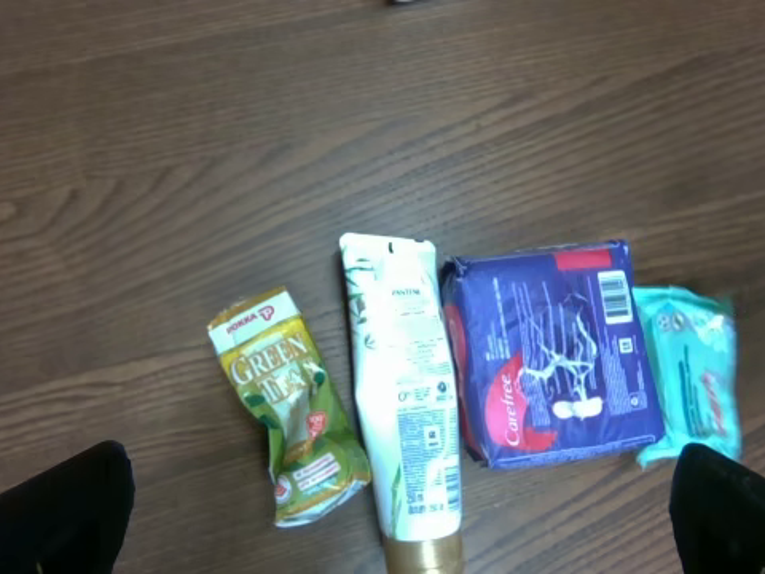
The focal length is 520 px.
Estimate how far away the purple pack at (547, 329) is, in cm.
31.1
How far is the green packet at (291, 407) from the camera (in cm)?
29.8
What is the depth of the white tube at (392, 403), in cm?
32.2
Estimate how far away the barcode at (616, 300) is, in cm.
32.6
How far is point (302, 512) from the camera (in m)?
0.279
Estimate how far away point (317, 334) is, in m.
0.352
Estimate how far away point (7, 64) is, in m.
0.352
